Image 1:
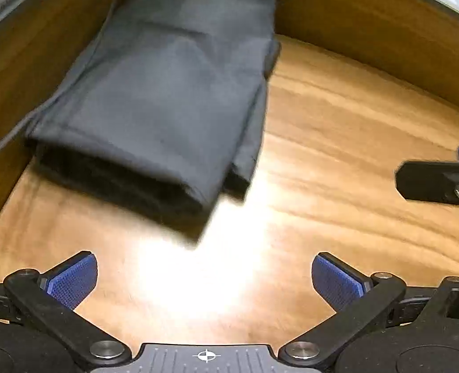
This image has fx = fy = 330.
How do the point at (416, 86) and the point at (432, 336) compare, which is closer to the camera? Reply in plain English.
Out of the point at (416, 86) and the point at (432, 336), closest to the camera is the point at (432, 336).
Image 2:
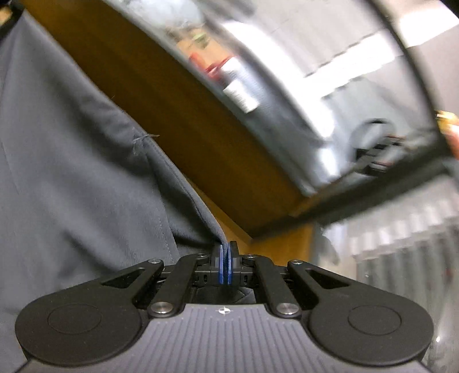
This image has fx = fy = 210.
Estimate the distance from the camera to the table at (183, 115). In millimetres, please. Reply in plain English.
From the lens, the table at (183, 115) is about 259 millimeters away.
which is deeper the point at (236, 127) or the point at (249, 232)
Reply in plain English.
As for the point at (236, 127) and the point at (249, 232), the farther away is the point at (249, 232).
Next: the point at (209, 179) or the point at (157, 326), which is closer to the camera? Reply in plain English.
The nearer to the camera, of the point at (209, 179) and the point at (157, 326), is the point at (157, 326).
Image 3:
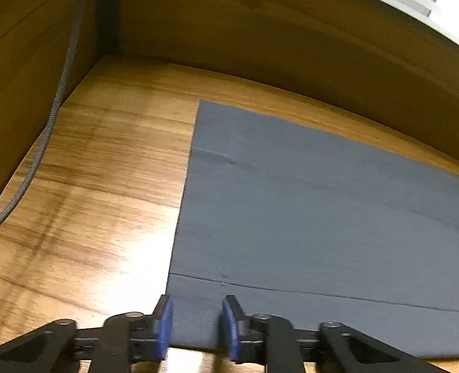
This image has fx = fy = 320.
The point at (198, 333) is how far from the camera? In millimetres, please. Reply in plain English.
From where the picture was taken, the point at (198, 333) is about 158 millimeters away.
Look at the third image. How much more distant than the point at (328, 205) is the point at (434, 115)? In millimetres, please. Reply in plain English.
The difference in camera distance, the point at (434, 115) minus the point at (328, 205), is 90 millimeters.
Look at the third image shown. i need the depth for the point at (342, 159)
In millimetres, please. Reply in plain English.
The point at (342, 159) appears at a camera distance of 275 millimeters.
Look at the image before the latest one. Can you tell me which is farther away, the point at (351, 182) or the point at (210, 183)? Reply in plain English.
Between the point at (351, 182) and the point at (210, 183), the more distant from the lens is the point at (210, 183).
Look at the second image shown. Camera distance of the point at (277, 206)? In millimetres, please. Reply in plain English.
The point at (277, 206) sits 294 millimeters from the camera.
